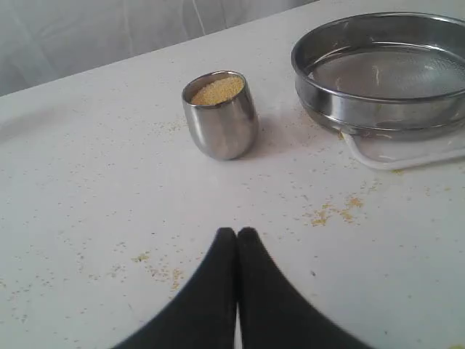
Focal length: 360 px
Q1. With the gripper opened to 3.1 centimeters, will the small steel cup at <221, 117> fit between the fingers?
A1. No.

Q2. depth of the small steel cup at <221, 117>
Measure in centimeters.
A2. Looks like 33.4 centimeters.

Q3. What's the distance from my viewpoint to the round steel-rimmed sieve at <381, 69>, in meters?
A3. Roughly 0.451 meters from the viewpoint.

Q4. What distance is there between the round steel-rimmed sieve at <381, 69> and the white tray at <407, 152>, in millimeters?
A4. About 156 millimeters, straight-line.

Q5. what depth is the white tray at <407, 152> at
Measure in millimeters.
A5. Roughly 339 millimeters.

